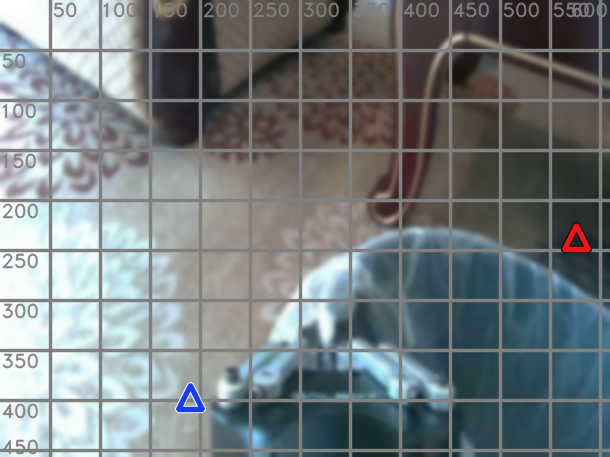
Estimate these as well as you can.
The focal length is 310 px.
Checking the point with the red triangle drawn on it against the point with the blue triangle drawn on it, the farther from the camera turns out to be the point with the red triangle drawn on it.
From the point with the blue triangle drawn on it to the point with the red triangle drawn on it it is 34.5 inches.
